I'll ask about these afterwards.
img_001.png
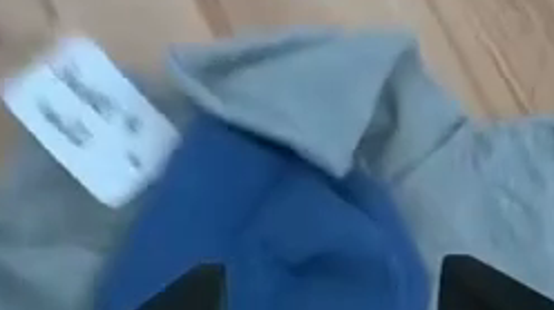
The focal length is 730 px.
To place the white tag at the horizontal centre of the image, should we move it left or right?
Right.
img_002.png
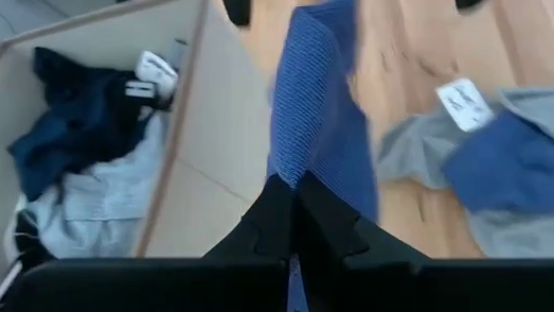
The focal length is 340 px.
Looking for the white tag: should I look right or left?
Right.
